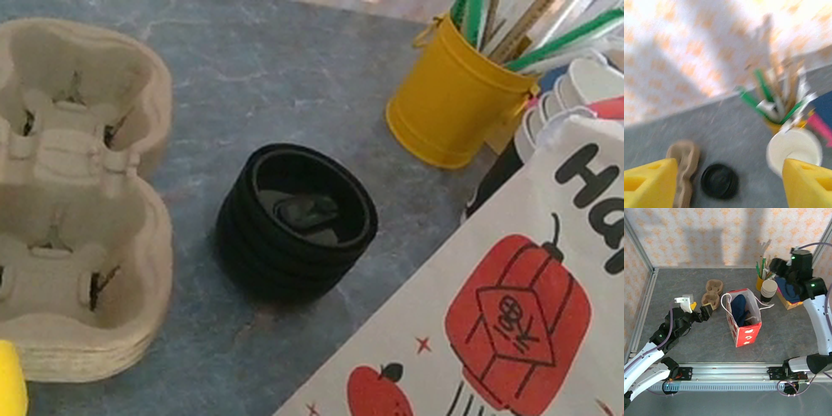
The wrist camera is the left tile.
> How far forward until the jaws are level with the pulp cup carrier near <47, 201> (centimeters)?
21.0 centimeters
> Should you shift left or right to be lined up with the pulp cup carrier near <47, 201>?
left
